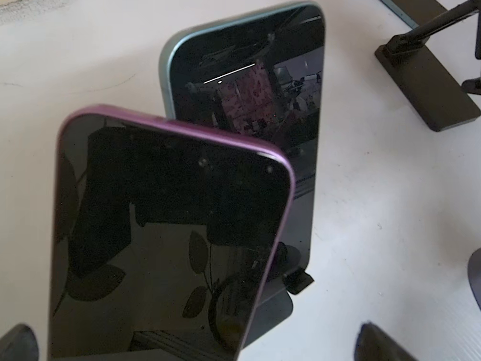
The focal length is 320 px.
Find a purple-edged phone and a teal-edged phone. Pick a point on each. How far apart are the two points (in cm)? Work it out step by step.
Purple-edged phone: at (161, 251), depth: about 10.1 cm
Teal-edged phone: at (246, 96), depth: about 12.1 cm
Offset in the image plane: about 5.8 cm
Depth offset = 12.1 - 10.1 = 2.0 cm
Distance = sqrt(offset in the image plane^2 + depth offset^2) = sqrt(5.8^2 + 2.0^2) = 6.1 cm
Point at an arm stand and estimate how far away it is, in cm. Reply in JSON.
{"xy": [429, 87], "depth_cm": 35.5}
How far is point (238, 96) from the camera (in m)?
0.119
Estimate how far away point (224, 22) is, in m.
0.107
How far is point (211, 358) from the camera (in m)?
0.116
